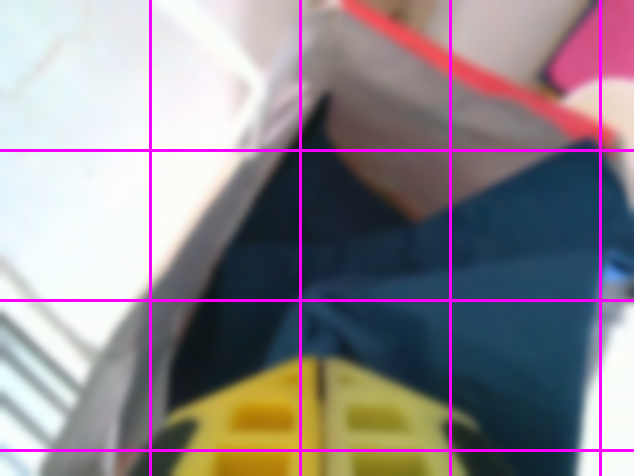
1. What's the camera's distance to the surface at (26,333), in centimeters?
It's roughly 36.3cm from the lens.
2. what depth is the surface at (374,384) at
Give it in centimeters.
Roughly 7.7cm.
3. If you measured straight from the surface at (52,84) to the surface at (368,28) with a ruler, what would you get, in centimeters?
The distance is about 39.1cm.
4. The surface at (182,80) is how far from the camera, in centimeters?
Depth: 39.4cm.
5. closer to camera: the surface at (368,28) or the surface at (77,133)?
The nearer one is the surface at (368,28).
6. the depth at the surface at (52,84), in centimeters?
That's 38.8cm.
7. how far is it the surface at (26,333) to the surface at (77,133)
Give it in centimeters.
About 19.9cm apart.
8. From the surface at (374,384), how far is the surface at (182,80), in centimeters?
My estimate is 39.8cm.
